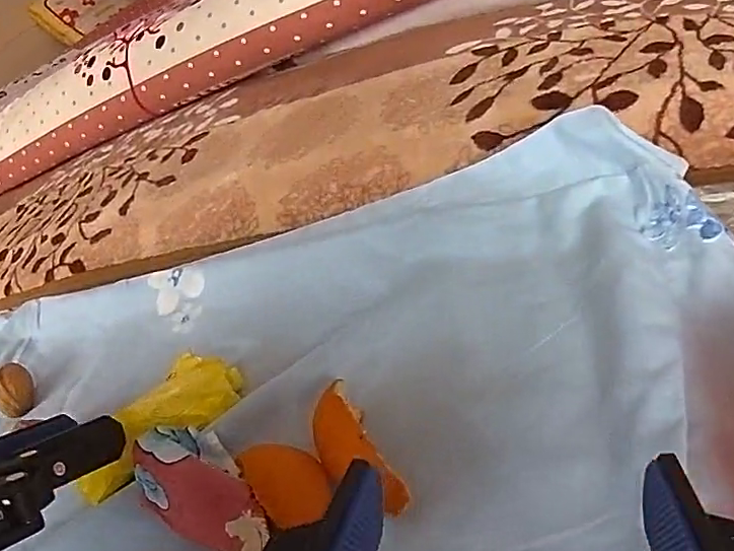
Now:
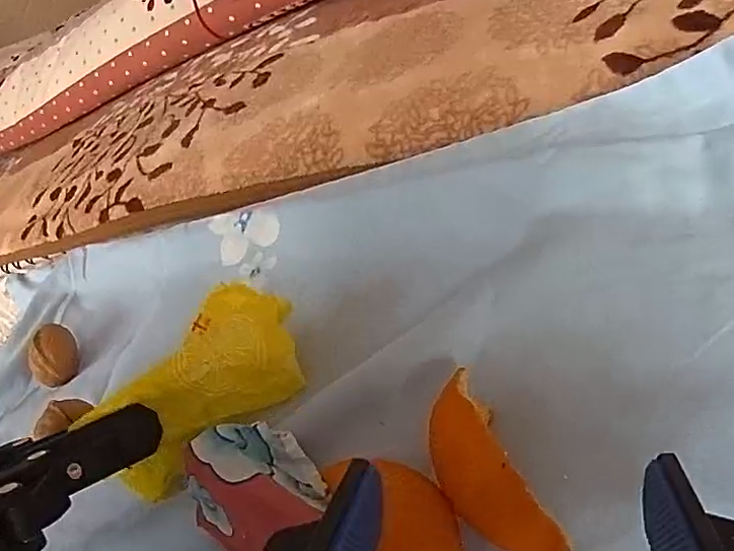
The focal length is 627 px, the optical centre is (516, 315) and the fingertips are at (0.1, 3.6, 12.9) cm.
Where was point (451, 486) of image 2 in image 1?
[329, 461]
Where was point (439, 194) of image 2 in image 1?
[331, 252]
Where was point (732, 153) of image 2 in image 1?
[559, 210]
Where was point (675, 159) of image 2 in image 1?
[515, 217]
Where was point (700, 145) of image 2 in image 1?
[534, 205]
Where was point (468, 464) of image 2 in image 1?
[342, 446]
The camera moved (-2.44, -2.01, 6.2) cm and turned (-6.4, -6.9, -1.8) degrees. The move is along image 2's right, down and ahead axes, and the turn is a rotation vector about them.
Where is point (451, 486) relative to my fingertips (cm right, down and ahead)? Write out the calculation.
In image 1: (329, 461)
Lens distortion: small
Without the rotation = (329, 461) rotated by (6.4, 6.9, 1.8) degrees = (408, 381)
Disparity in y = 381 - 486 = -105 px
Pixels from centre = 381 - 315 = 66 px
Depth = (focal length * move down - pixels from centre * move ahead) / disparity = (627 * (-2.01) - 66 * 6.2) / (-105) = (-1260.27 - 409.2) / (-105) = -1669.47 / (-105) = 15.9 cm
Right of the camera ~ -1.7 cm
Down from the camera ~ 4.5 cm
Offset = (right, down, depth) - fingertips = (-1.7, 4.5, 15.9) - (0.1, 3.6, 12.9) = (-1.8, 0.9, 3.0) cm
Between the fingers? no
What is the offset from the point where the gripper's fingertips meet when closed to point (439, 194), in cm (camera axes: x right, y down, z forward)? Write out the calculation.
In image 1: (331, 252)
Lens distortion: too large to triangulate
Depth by eye ~ 25.7 cm
Right of the camera = (x - centre x) * depth / focal length = (439 - 516) * 25.7 / 627 = -3.2 cm
Down from the camera = (y - centre y) * depth / focal length = (194 - 315) * 25.7 / 627 = -5.0 cm
Offset = (right, down, depth) - fingertips = (-3.2, -5.0, 25.7) - (0.1, 3.6, 12.9) = (-3.3, -8.6, 12.8) cm
Between the fingers? no
